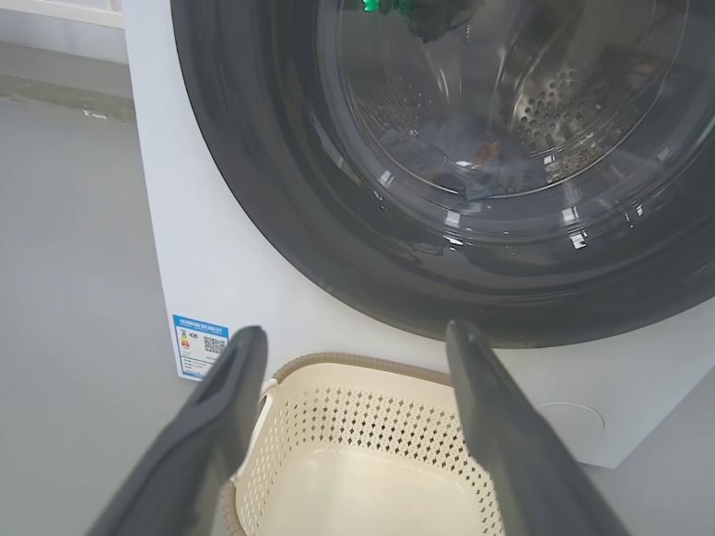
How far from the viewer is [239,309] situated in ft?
1.537

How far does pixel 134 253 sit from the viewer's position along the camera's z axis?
69.8cm

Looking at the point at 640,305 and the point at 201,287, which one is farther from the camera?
the point at 201,287

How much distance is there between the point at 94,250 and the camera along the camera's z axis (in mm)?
695

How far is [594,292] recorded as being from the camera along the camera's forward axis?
0.349 metres

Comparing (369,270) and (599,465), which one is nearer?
(369,270)

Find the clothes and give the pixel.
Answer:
(466, 160)

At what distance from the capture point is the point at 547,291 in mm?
360

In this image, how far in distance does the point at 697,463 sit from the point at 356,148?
605mm

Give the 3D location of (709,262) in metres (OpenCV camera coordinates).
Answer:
(0.251, -0.004, 0.310)

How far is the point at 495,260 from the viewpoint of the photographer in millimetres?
364

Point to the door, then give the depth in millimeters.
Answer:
[259, 166], 343 millimeters

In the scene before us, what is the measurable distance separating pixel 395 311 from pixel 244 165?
6.78 inches

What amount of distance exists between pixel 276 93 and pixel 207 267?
19.4 cm

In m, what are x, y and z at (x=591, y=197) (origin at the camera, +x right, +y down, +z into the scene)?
(0.186, -0.056, 0.352)

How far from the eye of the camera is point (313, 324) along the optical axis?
1.517 ft

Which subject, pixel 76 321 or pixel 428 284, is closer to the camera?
pixel 428 284

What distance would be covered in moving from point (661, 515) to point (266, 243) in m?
0.542

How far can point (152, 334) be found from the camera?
1.998 ft

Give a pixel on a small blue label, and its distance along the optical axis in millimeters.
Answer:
[199, 346], 514 millimeters
